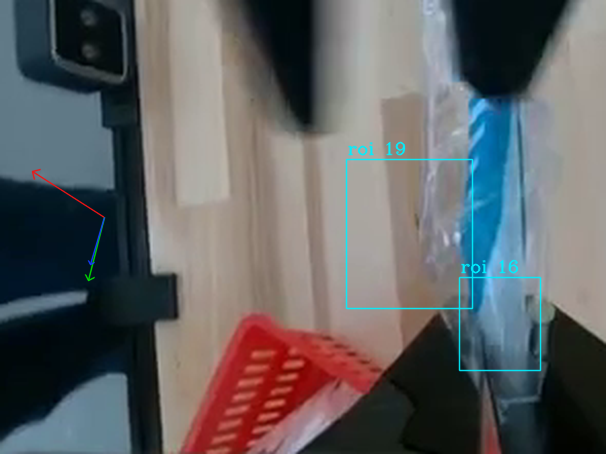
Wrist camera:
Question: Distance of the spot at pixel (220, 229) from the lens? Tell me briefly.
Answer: 35.6 centimeters from the camera.

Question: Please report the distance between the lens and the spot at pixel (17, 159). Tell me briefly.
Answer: 164.0 centimeters, roughly.

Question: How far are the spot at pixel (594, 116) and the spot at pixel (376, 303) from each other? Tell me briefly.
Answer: Best guess: 12.9 centimeters.

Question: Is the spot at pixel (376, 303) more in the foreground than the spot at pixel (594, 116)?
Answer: No.

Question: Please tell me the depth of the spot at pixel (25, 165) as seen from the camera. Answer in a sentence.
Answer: It's roughly 162.5 centimeters from the lens.

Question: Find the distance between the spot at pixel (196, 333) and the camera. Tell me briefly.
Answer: Around 36.2 centimeters.

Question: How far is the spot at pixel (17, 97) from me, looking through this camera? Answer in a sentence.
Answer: It's 165.1 centimeters away.

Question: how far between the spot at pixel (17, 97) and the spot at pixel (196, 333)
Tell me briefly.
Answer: About 145.5 centimeters.

